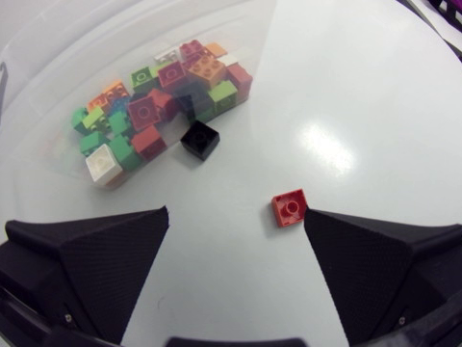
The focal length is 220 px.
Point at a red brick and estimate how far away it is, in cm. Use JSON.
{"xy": [290, 208], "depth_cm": 21.8}
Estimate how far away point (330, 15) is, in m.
0.378
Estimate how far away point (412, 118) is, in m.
0.276
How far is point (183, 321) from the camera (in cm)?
18.1
